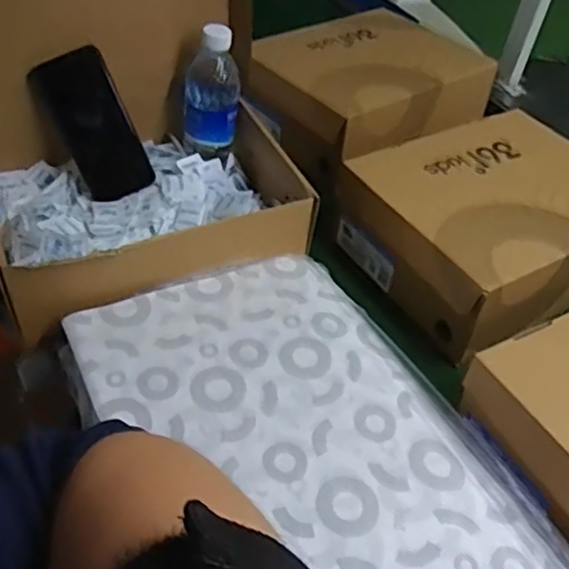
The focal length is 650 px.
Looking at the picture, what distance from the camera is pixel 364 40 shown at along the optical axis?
3.137 ft

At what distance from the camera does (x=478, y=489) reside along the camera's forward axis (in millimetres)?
523

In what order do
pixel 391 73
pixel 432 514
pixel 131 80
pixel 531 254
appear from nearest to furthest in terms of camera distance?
pixel 432 514
pixel 531 254
pixel 131 80
pixel 391 73

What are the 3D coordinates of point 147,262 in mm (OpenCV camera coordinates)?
(-129, -20, 608)

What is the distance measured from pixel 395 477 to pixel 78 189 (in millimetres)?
469

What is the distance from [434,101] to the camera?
89.0 centimetres

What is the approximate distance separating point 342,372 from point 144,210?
29.4cm

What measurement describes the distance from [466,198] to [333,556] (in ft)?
1.392

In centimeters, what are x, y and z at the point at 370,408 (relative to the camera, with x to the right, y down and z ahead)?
(7.5, 10.8, 56.3)

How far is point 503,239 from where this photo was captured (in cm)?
68.5

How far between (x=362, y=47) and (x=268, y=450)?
25.29 inches

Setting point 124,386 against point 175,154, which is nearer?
point 124,386

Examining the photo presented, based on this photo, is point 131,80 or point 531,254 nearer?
point 531,254

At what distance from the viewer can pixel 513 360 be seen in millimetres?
553

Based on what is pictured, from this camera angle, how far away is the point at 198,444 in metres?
0.521

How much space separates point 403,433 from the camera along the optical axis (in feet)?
1.796

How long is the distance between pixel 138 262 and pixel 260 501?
247 mm

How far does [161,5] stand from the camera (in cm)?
72.3

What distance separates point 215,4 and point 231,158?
0.172 metres

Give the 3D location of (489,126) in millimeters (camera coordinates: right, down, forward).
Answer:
(255, -197, 821)

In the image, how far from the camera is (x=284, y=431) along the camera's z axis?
0.538 meters

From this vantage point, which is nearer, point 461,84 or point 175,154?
point 175,154

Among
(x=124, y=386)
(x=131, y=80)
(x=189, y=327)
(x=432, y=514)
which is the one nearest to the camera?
(x=432, y=514)
